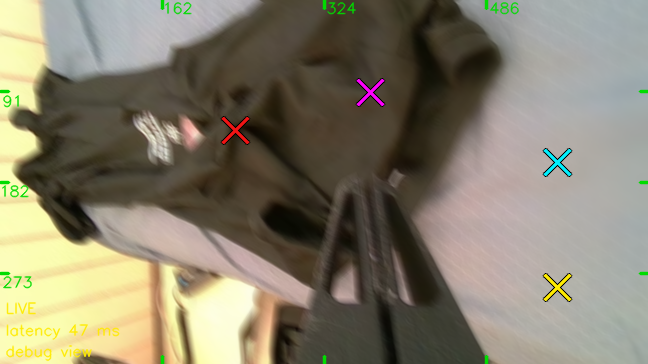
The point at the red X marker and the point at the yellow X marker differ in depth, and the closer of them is the point at the yellow X marker.
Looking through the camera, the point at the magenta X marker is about 9.5 inches away.
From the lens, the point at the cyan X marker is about 7.5 inches away.
